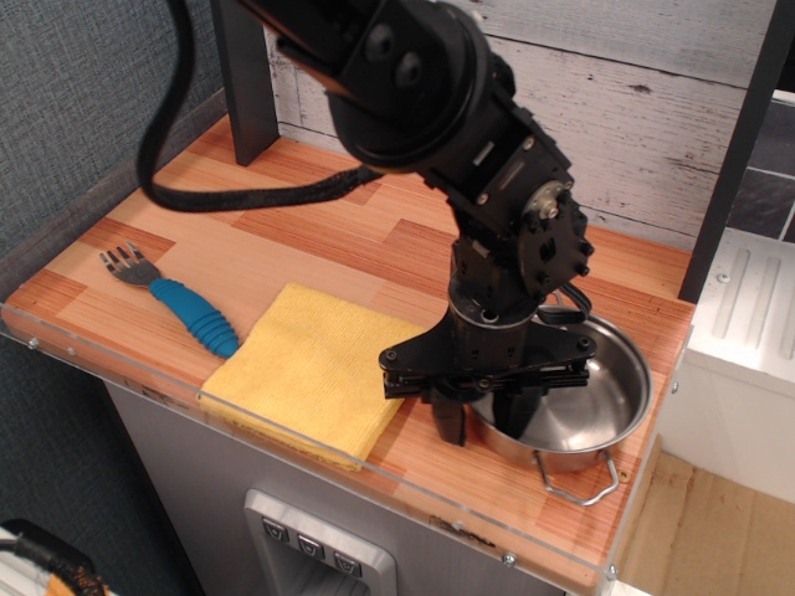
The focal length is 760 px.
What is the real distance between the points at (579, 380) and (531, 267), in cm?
11.4
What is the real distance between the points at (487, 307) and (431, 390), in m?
0.072
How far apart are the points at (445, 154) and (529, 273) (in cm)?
9.7
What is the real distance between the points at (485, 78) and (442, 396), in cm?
19.7
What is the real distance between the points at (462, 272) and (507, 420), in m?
0.115
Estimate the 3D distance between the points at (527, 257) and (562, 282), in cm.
3.9
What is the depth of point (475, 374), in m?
0.353
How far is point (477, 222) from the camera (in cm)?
30.3
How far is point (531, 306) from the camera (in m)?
0.319
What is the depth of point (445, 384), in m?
0.365
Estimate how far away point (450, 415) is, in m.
0.375
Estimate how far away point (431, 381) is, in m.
0.366
